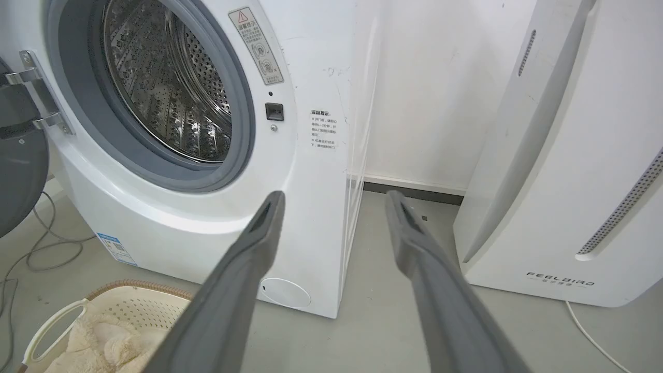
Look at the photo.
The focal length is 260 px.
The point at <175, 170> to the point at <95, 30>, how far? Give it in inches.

10 inches

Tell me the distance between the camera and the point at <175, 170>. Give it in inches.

19 inches

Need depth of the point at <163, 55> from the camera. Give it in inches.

25 inches

